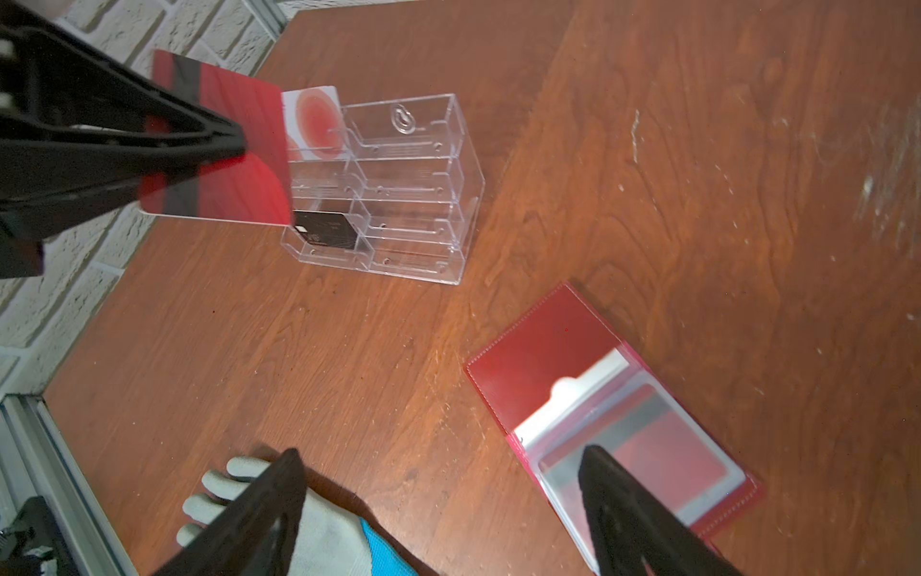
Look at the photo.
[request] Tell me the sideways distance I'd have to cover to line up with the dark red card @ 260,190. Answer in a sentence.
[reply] The left/right gap between the gripper fingers and the dark red card @ 260,190 measures 3.1 inches left.
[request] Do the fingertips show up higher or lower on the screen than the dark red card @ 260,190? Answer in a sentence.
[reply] The fingertips are lower in the camera image.
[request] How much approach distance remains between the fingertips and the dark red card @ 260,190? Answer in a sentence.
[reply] Along where the gripper points, the separation between its tips and the dark red card @ 260,190 is 3.4 inches.
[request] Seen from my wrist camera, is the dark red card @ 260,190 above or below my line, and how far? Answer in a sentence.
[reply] In the wrist view, the vertical jog that puts the tool tip in line with the dark red card @ 260,190 is 2.2 inches up.
